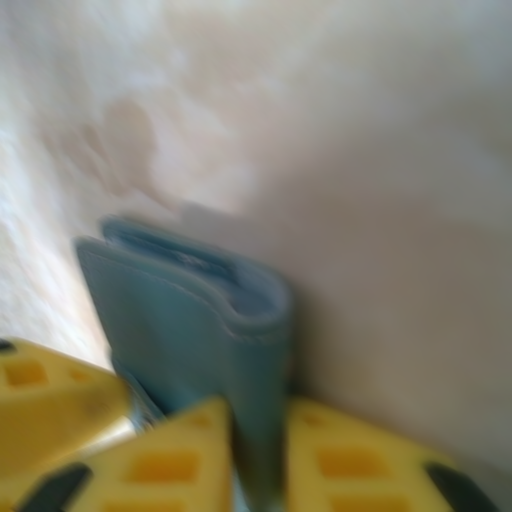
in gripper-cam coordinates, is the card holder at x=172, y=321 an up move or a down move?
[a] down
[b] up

b

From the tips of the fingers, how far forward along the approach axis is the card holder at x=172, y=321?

7 mm

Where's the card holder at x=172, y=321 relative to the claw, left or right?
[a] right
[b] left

b

